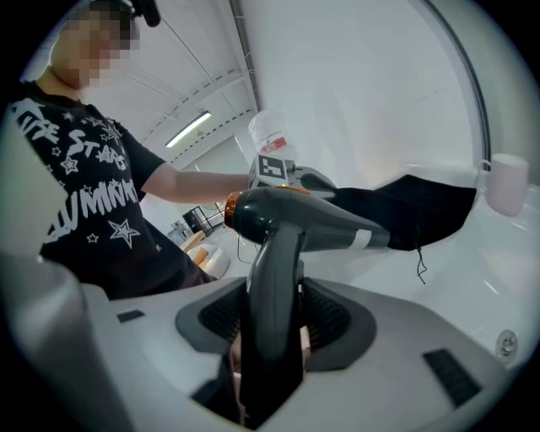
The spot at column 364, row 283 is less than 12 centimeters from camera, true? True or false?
False.

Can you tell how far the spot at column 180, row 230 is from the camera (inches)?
Around 151.6 inches.

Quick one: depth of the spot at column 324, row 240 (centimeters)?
Around 11.7 centimeters.

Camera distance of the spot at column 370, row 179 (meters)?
Around 0.558 meters.

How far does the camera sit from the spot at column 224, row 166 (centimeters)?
Around 381.0 centimeters.

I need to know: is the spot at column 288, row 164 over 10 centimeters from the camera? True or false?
True.

